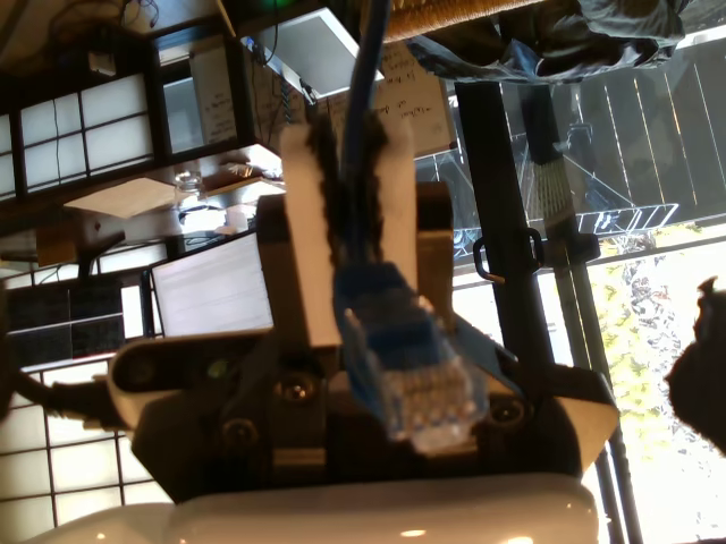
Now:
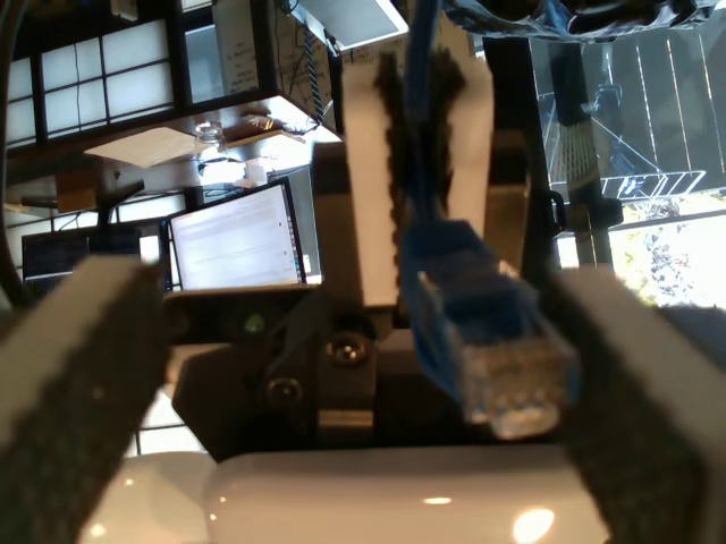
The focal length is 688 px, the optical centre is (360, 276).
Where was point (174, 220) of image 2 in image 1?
[155, 269]
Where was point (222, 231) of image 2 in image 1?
[204, 279]
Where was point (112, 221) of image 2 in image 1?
[93, 273]
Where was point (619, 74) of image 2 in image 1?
[589, 113]
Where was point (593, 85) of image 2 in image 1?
[564, 125]
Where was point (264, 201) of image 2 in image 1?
[245, 247]
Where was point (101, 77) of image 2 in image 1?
[80, 131]
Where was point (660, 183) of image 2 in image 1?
[635, 216]
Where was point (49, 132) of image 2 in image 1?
[29, 186]
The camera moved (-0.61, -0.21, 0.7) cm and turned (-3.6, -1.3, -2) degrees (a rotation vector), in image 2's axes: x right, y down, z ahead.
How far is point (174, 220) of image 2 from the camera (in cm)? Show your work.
Same point in image 1: (155, 269)
Lens distortion: small
With the camera's turn undone = (155, 269) rotated by (3.6, 1.3, 2) degrees = (172, 219)
Parallax in x = 172 - 174 = -2 px, too small to triangulate
Estimated depth ≈ 223.8 cm
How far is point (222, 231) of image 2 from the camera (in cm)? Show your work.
Same point in image 1: (204, 279)
Lens distortion: small
With the camera's turn undone = (204, 279) rotated by (3.6, 1.3, 2) degrees = (221, 231)
Parallax in x = 221 - 222 = -1 px, too small to triangulate
Estimated depth ≈ 212.2 cm
